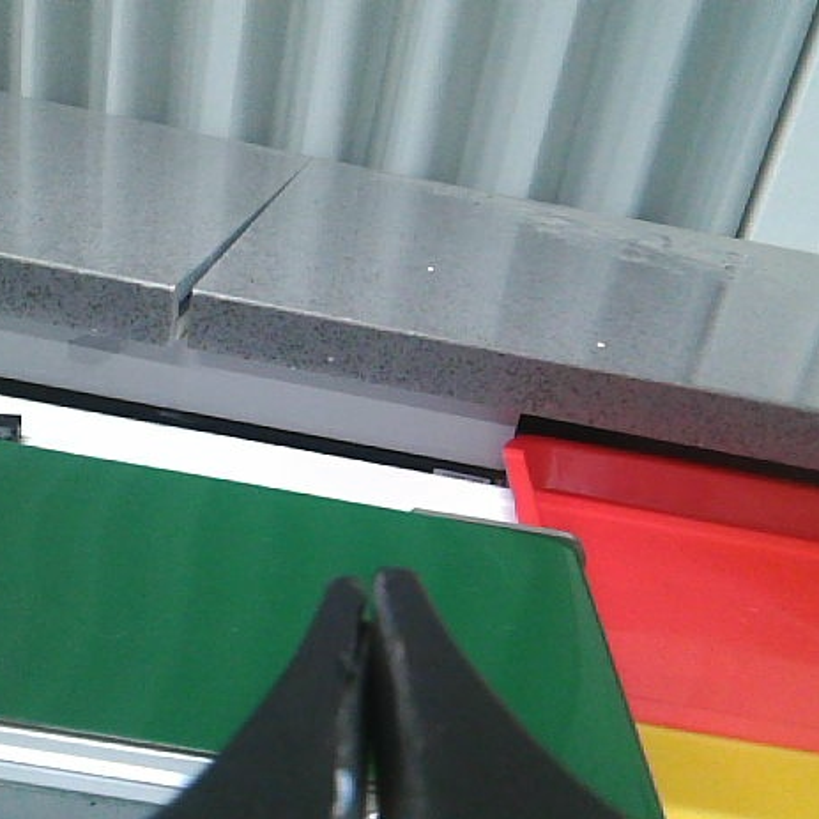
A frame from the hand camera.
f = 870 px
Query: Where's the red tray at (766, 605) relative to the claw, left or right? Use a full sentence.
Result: The red tray at (766, 605) lies to the gripper's right.
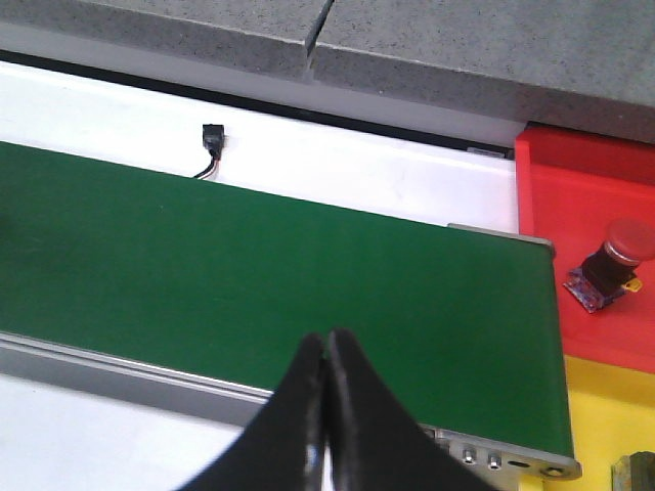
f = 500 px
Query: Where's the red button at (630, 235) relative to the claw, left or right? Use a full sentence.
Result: The red button at (630, 235) lies to the gripper's right.
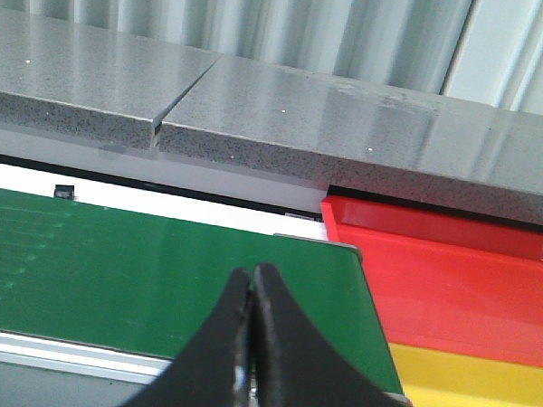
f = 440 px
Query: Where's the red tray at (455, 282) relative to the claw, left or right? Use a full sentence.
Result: The red tray at (455, 282) lies to the gripper's right.
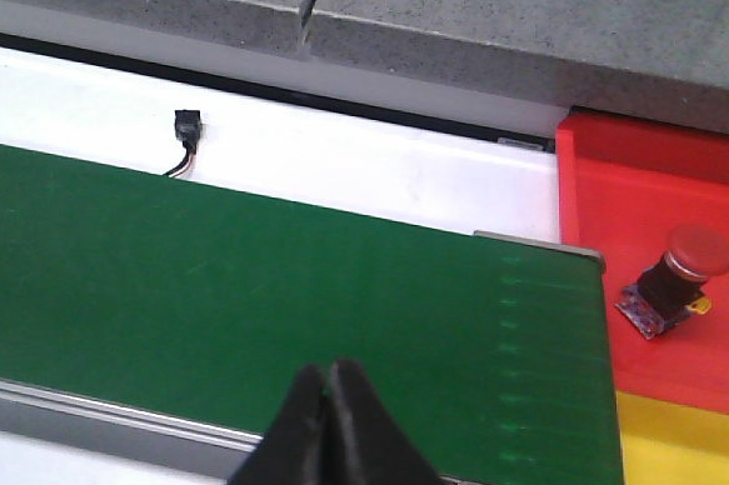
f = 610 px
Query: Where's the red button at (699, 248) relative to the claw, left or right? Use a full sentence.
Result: The red button at (699, 248) lies to the gripper's right.
